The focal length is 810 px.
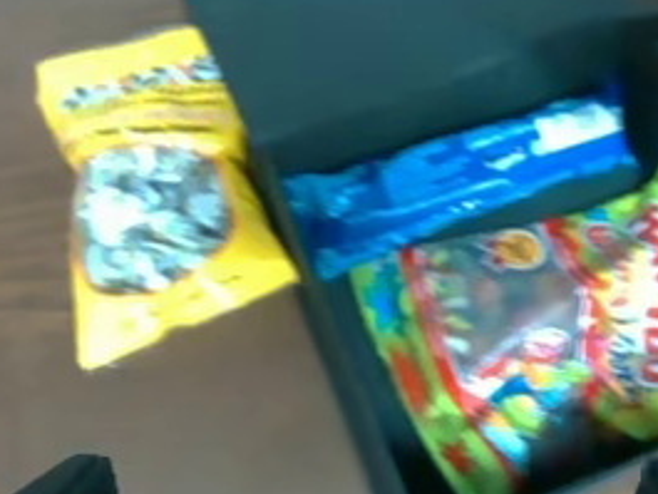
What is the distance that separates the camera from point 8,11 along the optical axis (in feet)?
1.522

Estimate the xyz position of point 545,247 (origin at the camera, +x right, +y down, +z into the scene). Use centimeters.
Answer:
(9.8, 0.0, 36.2)

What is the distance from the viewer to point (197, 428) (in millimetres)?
385

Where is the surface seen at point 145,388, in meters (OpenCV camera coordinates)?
(-0.087, 0.067, 0.391)

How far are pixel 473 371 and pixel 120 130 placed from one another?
7.92 inches

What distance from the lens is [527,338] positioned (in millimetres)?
348

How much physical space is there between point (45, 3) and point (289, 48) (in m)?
0.167

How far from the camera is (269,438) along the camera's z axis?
1.259 ft

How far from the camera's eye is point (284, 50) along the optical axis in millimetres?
392

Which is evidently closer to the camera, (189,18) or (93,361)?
(93,361)

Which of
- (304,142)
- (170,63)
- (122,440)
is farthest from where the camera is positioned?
(170,63)

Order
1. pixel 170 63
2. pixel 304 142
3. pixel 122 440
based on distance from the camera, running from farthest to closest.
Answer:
1. pixel 170 63
2. pixel 122 440
3. pixel 304 142

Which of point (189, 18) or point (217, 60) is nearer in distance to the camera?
point (217, 60)

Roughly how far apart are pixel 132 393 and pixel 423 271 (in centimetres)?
14.9

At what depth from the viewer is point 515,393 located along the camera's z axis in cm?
34.1

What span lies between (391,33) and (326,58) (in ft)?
0.116

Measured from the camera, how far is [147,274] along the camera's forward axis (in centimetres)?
38.3

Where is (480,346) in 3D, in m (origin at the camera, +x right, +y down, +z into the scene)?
(0.066, 0.043, 0.351)

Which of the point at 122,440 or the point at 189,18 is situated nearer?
the point at 122,440

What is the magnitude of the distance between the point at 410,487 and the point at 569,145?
179mm

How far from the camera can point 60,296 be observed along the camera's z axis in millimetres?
406

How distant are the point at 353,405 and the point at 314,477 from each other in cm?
4.3

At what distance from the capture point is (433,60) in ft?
1.204
